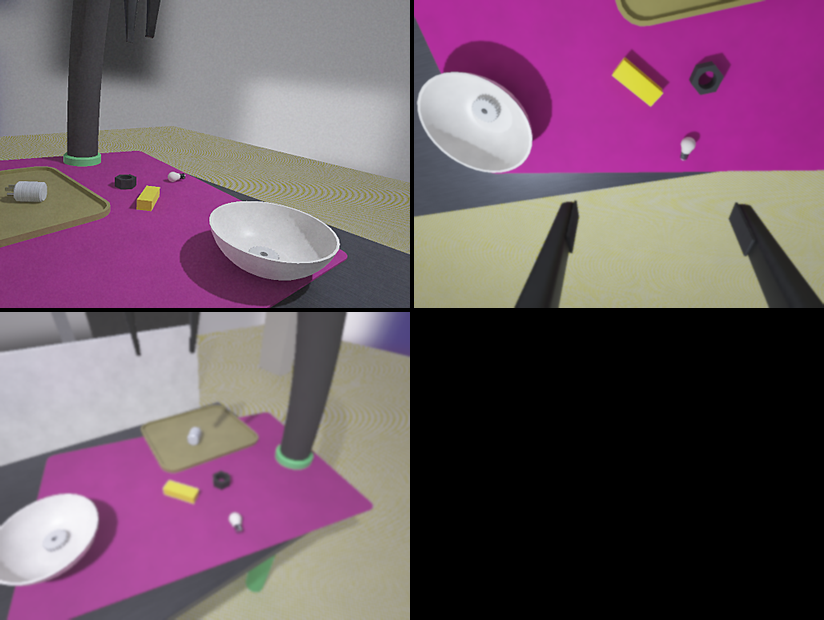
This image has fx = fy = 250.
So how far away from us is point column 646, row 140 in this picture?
Approx. 43 centimeters.
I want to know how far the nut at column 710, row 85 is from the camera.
Approx. 36 centimeters.
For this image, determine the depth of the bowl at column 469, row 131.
Approx. 43 centimeters.
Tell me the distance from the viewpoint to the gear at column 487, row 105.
Approx. 40 centimeters.
